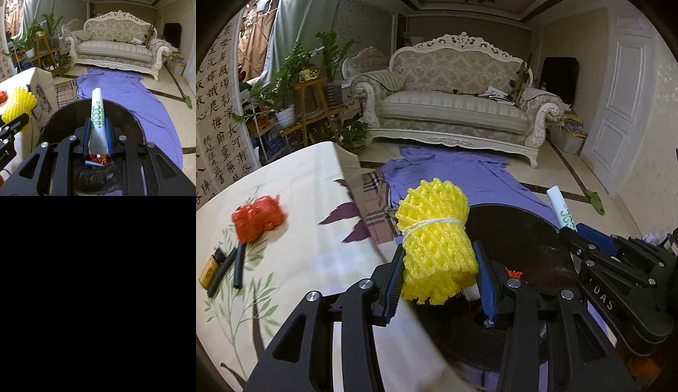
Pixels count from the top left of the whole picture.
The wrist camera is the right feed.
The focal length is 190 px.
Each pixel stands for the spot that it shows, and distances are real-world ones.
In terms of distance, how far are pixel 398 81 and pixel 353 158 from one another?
1636 millimetres

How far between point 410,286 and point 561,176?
1875 mm

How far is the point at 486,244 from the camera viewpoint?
1.102 feet

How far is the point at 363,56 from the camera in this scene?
7.736ft

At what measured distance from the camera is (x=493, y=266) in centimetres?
9.0

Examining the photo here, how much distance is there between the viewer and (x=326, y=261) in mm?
145

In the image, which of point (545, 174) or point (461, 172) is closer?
point (461, 172)

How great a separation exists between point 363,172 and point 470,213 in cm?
121.9

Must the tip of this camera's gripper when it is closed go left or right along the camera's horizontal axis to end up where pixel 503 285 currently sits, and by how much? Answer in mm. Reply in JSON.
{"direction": "right", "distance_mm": 29}

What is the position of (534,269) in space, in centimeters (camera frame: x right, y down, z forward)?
(18.2, 12.8, 30.3)

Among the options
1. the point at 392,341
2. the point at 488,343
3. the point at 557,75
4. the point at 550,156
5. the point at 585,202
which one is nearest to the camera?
the point at 392,341

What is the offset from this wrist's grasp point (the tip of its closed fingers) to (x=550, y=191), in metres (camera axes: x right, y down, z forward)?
(0.119, -0.046, 0.043)

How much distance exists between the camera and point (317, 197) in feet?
0.679

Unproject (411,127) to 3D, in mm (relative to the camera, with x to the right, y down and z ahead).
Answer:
(-239, -647, 1487)

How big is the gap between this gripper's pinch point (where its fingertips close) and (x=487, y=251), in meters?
0.238

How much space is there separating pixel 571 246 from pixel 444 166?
1315 mm

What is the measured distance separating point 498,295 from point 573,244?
0.325 ft

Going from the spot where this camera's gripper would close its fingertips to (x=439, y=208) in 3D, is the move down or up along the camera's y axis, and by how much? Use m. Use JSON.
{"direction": "up", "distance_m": 0.031}

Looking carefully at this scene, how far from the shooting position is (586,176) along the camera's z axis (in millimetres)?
1613

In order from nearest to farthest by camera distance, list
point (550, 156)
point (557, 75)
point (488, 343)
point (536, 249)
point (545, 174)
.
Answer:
point (488, 343) < point (536, 249) < point (545, 174) < point (550, 156) < point (557, 75)

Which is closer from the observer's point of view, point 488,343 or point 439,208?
point 439,208

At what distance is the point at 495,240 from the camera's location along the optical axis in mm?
334

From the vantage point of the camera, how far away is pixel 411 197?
125 mm

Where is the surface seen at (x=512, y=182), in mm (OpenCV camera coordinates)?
(552, -149, 1315)

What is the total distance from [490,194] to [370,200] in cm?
77.7

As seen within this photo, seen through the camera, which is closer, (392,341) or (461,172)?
(392,341)

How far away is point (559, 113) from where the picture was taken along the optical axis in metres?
1.185
